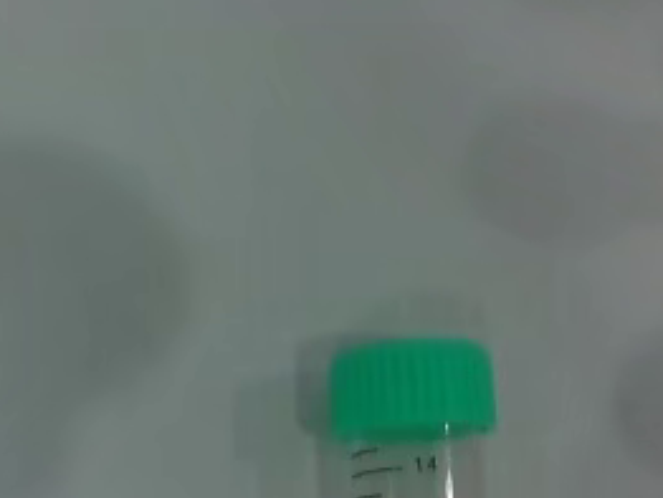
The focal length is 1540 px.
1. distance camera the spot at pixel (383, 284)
0.221 m.
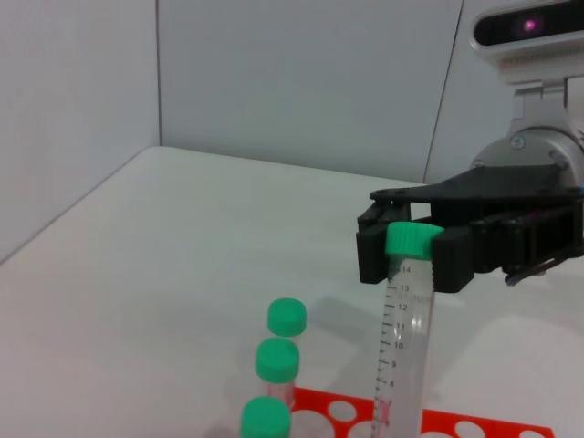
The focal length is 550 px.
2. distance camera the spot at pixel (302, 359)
0.431 m.
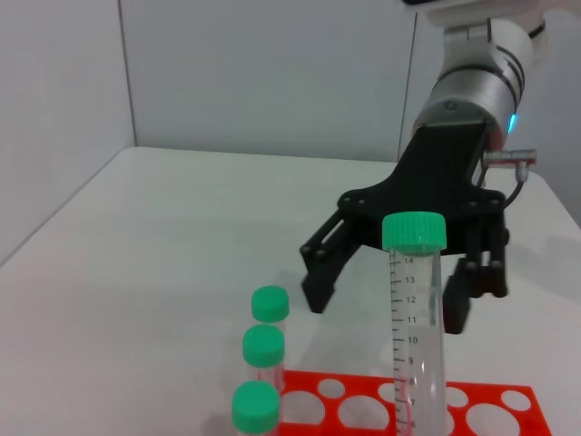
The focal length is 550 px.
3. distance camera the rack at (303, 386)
0.331 m.
